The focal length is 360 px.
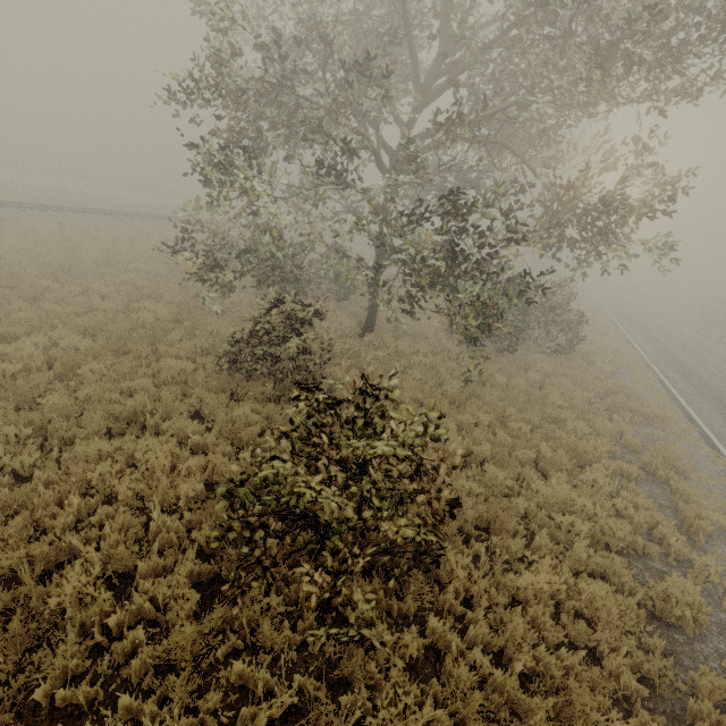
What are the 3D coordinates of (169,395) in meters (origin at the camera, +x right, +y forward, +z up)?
(-4.19, 7.86, -0.70)

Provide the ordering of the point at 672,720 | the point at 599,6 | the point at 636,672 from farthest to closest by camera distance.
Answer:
the point at 599,6 > the point at 636,672 > the point at 672,720

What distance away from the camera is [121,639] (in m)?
4.28

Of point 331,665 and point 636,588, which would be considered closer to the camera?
point 331,665

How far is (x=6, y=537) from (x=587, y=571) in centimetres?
881

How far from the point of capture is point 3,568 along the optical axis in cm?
429

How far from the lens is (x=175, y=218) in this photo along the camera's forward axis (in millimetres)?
31469

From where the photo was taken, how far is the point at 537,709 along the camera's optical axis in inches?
162

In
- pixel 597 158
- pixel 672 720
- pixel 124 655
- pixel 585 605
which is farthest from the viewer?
pixel 597 158

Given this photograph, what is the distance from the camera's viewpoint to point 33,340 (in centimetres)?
898

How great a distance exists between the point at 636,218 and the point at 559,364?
27.5 ft

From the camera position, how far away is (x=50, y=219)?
22.9 metres

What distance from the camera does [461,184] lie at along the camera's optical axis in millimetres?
15117

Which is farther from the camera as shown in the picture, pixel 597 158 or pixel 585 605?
pixel 597 158

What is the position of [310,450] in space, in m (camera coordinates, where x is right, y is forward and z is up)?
(-0.71, 4.86, -1.18)

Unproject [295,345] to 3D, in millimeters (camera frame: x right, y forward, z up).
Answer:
(-1604, 8625, 418)

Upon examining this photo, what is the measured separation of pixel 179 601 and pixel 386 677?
8.86ft

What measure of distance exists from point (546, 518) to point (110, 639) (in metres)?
7.24

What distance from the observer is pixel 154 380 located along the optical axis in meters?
8.97

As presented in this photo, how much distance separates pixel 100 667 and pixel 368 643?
9.83 feet

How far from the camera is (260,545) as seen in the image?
397 cm

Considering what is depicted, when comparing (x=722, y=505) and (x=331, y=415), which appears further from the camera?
(x=722, y=505)
